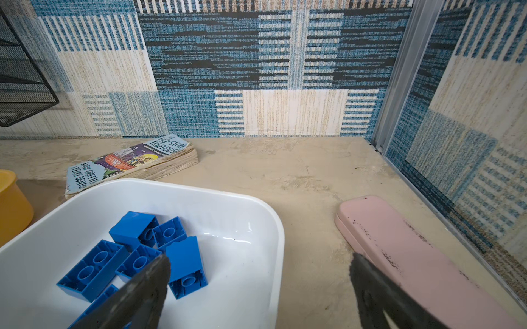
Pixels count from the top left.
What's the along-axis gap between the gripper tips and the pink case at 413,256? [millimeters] 67 millimeters
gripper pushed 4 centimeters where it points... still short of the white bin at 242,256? Yes
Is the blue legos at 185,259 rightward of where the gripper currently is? No
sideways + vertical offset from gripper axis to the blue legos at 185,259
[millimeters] 77 millimeters left, then 77 millimeters down
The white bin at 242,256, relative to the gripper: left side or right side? Left
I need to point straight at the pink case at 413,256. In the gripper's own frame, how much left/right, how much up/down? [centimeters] 15.5 centimeters right, then 7.6 centimeters down
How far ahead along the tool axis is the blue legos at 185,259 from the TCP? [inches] 2.5 inches
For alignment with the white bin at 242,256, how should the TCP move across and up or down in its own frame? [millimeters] 23 millimeters left, then 102 millimeters down
